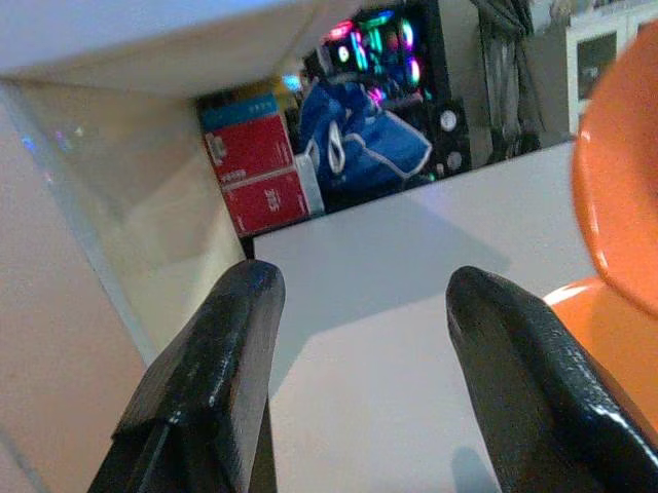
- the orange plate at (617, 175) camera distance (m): 0.212
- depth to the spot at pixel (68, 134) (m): 0.233
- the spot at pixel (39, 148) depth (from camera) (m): 0.201
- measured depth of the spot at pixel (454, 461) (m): 0.262
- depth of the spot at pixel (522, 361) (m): 0.067
